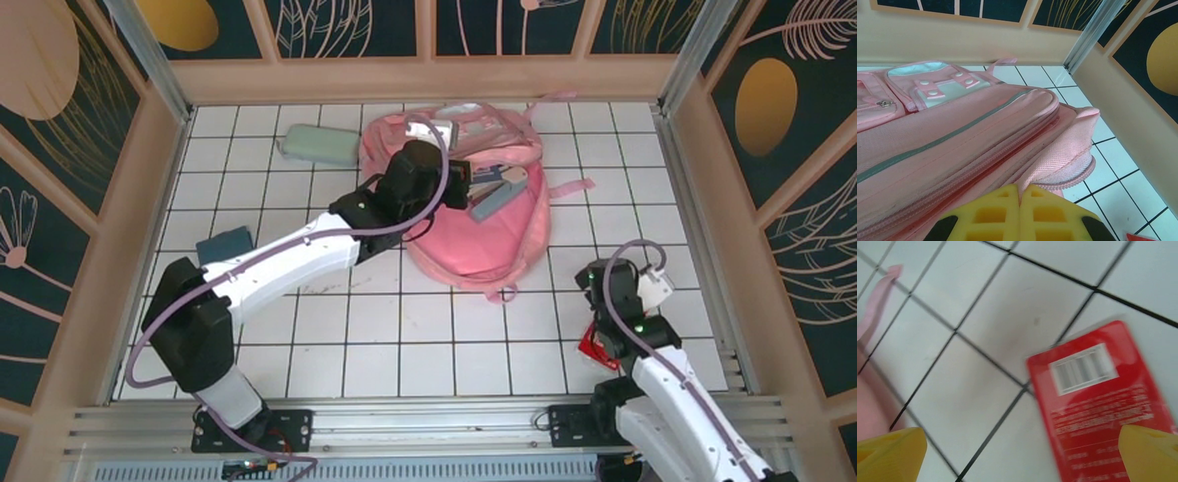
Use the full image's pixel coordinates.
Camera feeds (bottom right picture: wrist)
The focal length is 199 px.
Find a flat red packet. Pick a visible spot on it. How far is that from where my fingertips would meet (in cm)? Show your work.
Where the fingertips would meet: at (1021, 436), depth ≈ 9.3 cm
Flat red packet: at (1098, 401), depth ≈ 13.7 cm
Ahead = object depth - fingertip depth = 13.7 - 9.3 = 4.4 cm
Right of the fingertips ≈ 5.4 cm
Down from the fingertips ≈ -0.8 cm
Total distance = √(ahead² + right² + down²) = √(4.4² + 5.4² + (-0.8)²) = 7.0 cm
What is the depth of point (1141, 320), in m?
0.143
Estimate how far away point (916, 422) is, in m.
0.205
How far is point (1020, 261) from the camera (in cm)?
19.5
